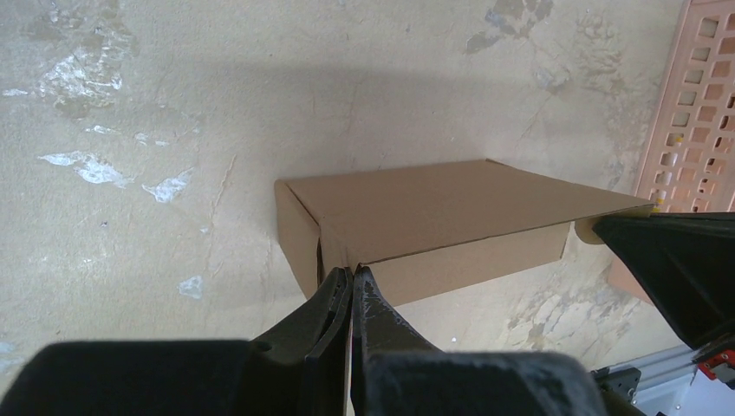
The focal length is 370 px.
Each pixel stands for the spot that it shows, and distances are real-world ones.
- spatial distance the spot at column 415, row 165 to the spot at column 550, row 212: 11.6cm.
- the spot at column 419, row 161 or the spot at column 715, row 346 farther away: The spot at column 419, row 161.
- proximity winner the spot at column 415, row 165 vs the spot at column 38, row 373: The spot at column 38, row 373.
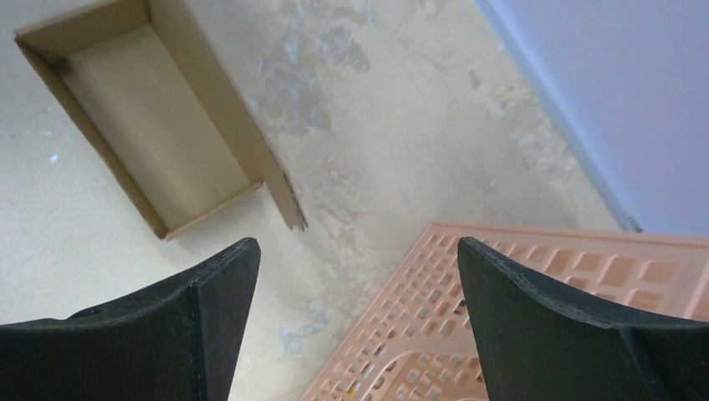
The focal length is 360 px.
- spatial distance the spot at column 511, row 115 to the spot at column 330, row 275: 32.3cm.
- the spot at column 341, row 107 or the spot at column 511, row 115 farther away: The spot at column 511, row 115.
- proximity winner the spot at column 150, row 183 vs the spot at column 558, row 66: The spot at column 150, row 183.
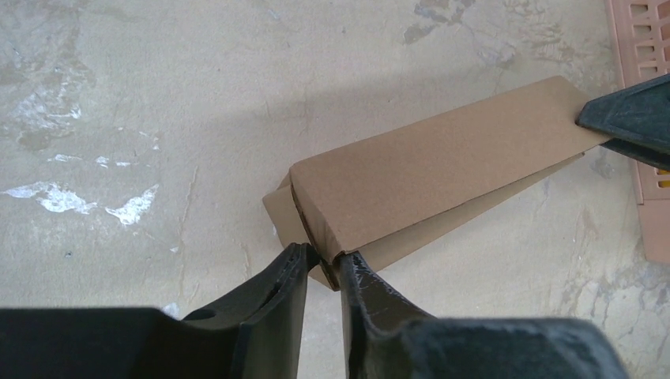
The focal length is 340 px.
- spatial distance the spot at column 261, row 322 to the spot at column 219, row 185: 17.1cm.
- the spot at column 217, row 323 or the spot at column 356, row 231 farther away: The spot at column 356, row 231.
- proximity winner the spot at column 94, row 194 vs the spot at column 261, row 322: The spot at column 261, row 322.
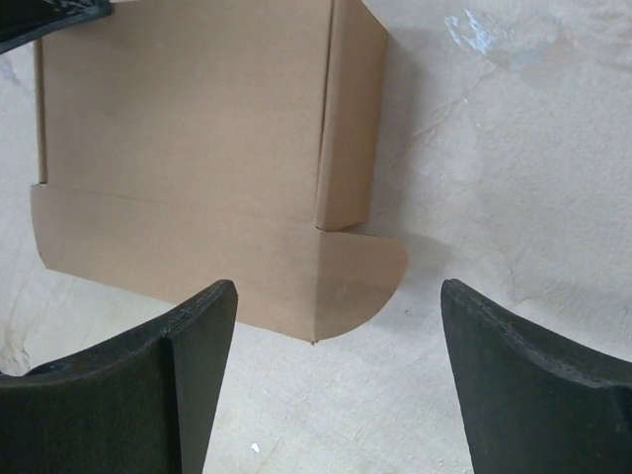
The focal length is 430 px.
- spatial distance the spot at column 321, row 40 to the spot at column 8, row 37: 13.0cm.
- the spot at column 216, row 203 or the spot at column 321, row 40 farther away: The spot at column 216, row 203.
- proximity winner the spot at column 97, row 182 vs the spot at column 545, row 449: The spot at column 545, row 449.
